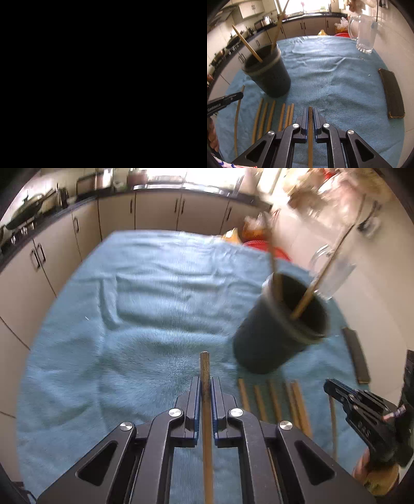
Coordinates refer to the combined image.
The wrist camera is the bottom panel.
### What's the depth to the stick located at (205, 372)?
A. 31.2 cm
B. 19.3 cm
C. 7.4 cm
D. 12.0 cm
D

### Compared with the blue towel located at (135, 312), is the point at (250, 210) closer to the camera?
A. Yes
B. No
B

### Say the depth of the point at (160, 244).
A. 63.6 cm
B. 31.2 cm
B

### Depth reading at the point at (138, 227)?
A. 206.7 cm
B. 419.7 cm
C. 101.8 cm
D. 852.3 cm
C

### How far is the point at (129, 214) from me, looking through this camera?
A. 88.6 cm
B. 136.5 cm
A

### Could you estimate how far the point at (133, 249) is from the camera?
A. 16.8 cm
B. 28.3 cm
B

